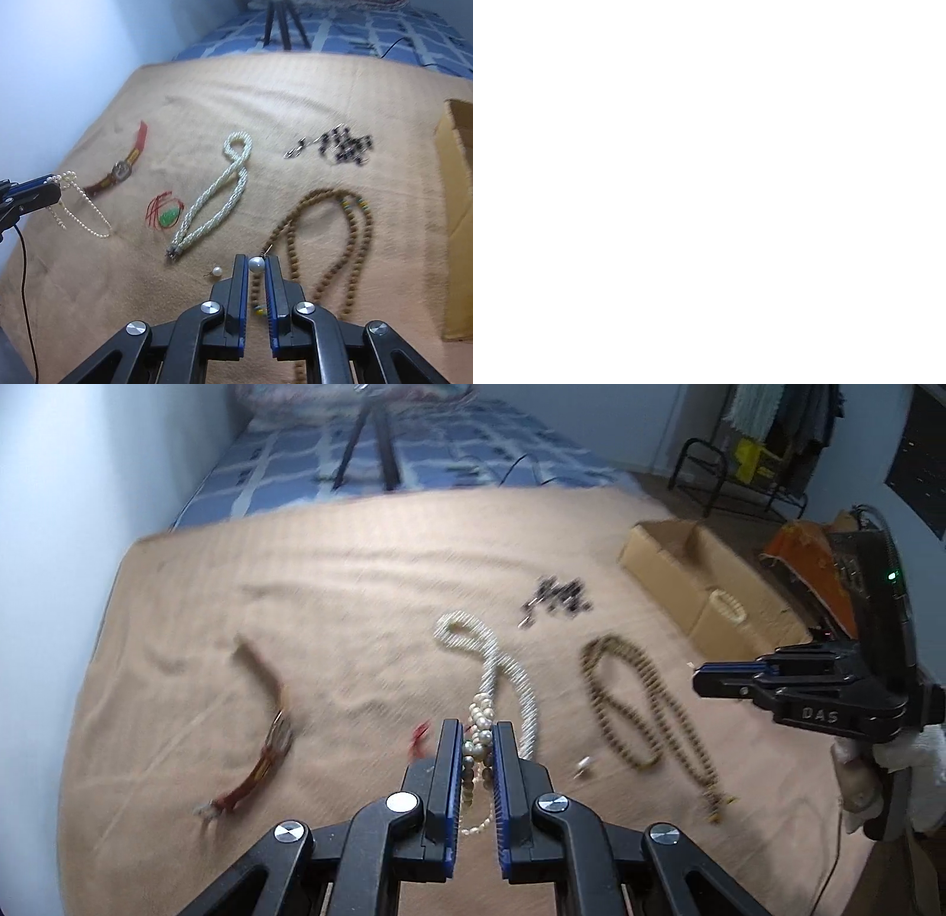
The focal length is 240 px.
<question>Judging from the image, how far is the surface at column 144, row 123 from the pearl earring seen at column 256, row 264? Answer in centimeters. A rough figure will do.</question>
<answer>37</answer>
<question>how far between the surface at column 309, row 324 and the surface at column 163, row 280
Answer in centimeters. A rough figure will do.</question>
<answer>19</answer>
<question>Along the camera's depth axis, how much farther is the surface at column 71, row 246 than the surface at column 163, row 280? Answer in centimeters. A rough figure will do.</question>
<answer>7</answer>
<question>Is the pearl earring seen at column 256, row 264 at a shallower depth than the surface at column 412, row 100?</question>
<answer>yes</answer>
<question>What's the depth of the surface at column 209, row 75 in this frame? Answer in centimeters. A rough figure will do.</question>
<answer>46</answer>
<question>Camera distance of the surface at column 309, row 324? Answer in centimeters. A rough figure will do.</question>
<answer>7</answer>
